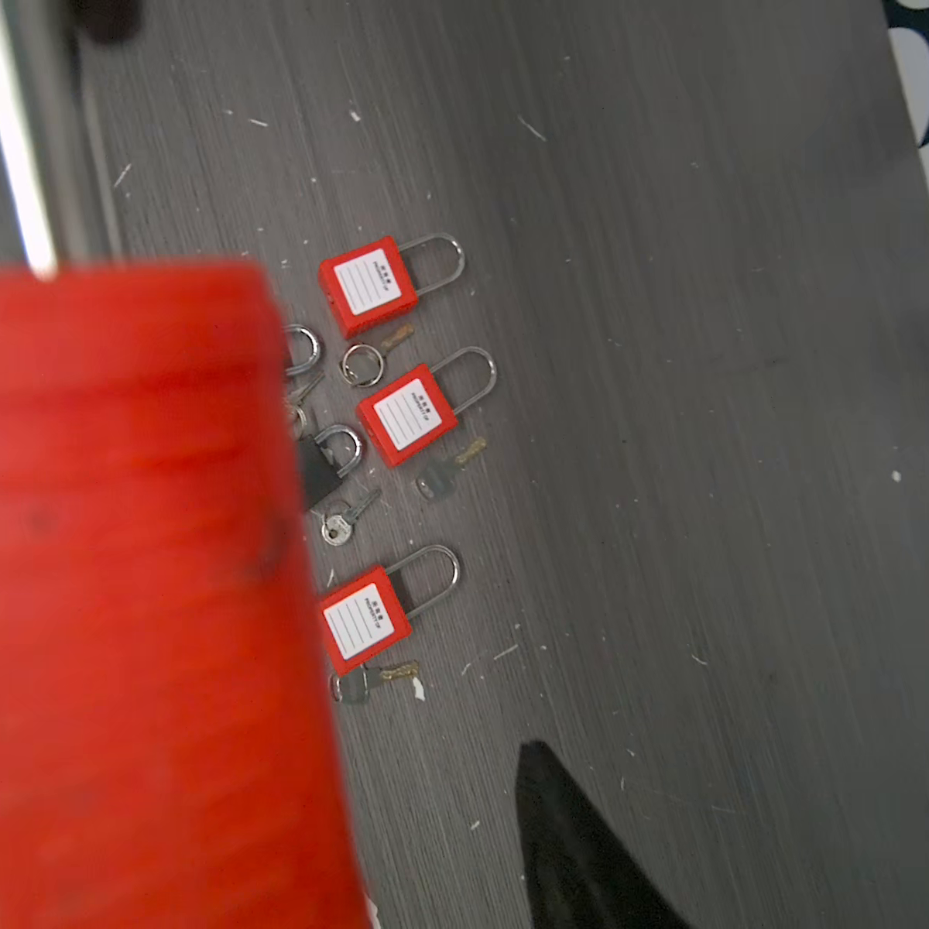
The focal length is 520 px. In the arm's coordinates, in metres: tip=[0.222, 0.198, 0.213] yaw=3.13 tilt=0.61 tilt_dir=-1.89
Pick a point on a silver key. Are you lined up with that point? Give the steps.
Silver key: at (349, 688)
Going straight down, the gripper lands at: (317, 612)
Offset right in the image ≈ 0.019 m
Offset up in the image ≈ -0.043 m
Image right, in the arm's axes = (cos(yaw), sin(yaw)) = (cos(3.13), sin(3.13)) = (-1.000, 0.012)
Image up, in the arm's axes = (-sin(yaw), cos(yaw)) = (-0.012, -1.000)
Move = offset right · image right + offset up · image up = 0.019 · (-1.000, 0.012) + (-0.043) · (-0.012, -1.000) = (-0.018, 0.043) m
Target = tip + move = (0.222, 0.198) + (-0.018, 0.043) = (0.204, 0.241) m
Length of the move = √((-0.018)² + 0.043²) = 0.047 m
Lined up (within 0.02 m)? 0.047 ≥ 0.02, so no
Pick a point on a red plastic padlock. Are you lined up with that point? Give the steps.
Red plastic padlock: at (365, 621)
Going straight down, the gripper lands at: (317, 612)
Offset right in the image ≈ 0.025 m
Offset up in the image ≈ -0.006 m
Image right, in the arm's axes = (cos(yaw), sin(yaw)) = (cos(3.13), sin(3.13)) = (-1.000, 0.012)
Image up, in the arm's axes = (-sin(yaw), cos(yaw)) = (-0.012, -1.000)
Move = offset right · image right + offset up · image up = 0.025 · (-1.000, 0.012) + (-0.006) · (-0.012, -1.000) = (-0.025, 0.006) m
Target = tip + move = (0.222, 0.198) + (-0.025, 0.006) = (0.197, 0.204) m
Length of the move = √((-0.025)² + 0.006²) = 0.026 m
Lined up (within 0.02 m)? 0.026 ≥ 0.02, so no
